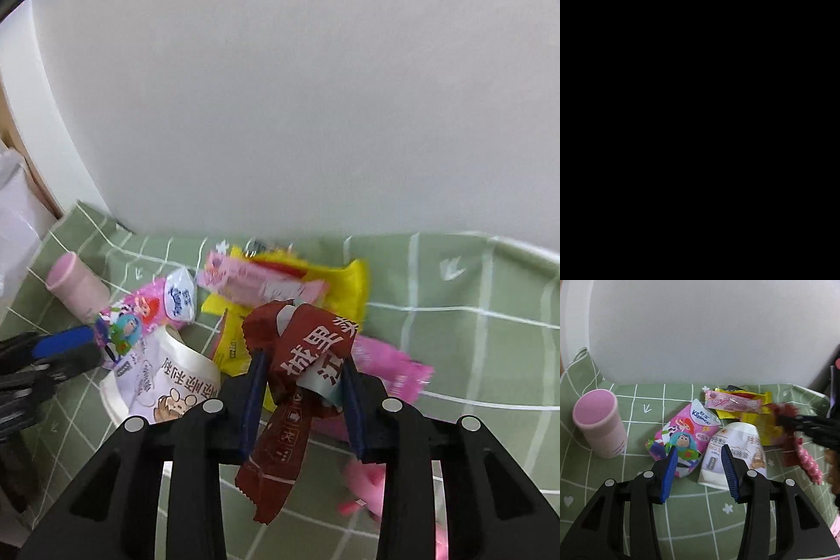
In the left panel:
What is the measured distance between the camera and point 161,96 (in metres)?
0.15

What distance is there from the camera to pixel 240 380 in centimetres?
9.6

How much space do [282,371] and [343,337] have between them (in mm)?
29

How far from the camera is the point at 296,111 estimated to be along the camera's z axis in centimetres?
13.0

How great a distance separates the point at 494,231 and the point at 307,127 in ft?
0.42

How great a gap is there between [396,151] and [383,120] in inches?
0.75

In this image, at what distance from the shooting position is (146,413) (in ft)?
0.49

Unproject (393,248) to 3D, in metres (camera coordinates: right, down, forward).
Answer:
(0.071, -0.020, 0.156)

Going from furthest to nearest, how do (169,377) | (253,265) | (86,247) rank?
(86,247)
(253,265)
(169,377)

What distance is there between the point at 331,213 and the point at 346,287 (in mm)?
53

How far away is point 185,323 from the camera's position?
0.701 feet

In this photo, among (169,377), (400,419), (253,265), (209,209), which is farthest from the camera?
(209,209)

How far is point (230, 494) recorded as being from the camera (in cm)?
12.8

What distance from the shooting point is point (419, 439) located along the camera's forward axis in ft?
0.18

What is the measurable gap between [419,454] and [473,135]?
13.9 cm

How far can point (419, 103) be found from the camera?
96 mm

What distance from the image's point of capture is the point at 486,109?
78 mm

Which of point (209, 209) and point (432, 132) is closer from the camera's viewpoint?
point (432, 132)

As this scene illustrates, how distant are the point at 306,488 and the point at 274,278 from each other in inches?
5.41

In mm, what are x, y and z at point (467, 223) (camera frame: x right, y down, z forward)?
(111, -35, 129)

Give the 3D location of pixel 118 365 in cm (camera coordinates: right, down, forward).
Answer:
(-13.1, 6.7, 17.7)

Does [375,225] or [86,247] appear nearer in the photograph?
[375,225]

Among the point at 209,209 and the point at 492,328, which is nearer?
the point at 492,328
